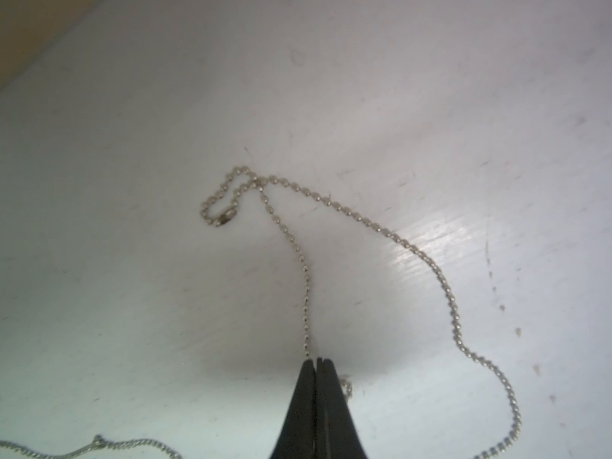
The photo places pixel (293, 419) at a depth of 0.068 m.
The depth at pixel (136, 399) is 0.114 m.
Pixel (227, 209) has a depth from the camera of 0.090 m.
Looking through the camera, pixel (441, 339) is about 0.096 m away.
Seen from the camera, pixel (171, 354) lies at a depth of 0.107 m.
